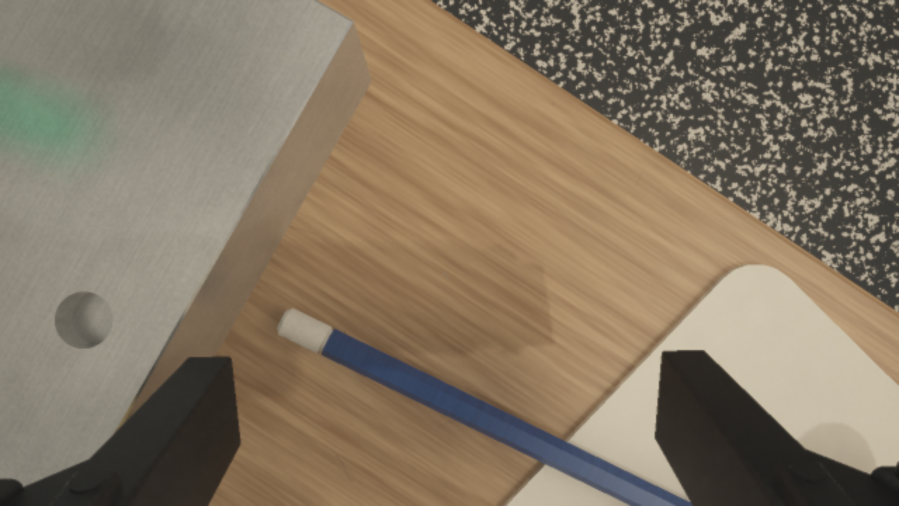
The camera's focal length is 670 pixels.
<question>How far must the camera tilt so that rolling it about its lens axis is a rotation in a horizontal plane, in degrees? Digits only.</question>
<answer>2</answer>
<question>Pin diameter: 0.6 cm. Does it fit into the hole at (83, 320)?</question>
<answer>yes</answer>
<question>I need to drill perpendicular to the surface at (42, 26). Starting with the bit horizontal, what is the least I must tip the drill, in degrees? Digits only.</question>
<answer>90</answer>
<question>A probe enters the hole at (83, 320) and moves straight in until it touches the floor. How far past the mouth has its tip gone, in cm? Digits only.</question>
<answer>0.7</answer>
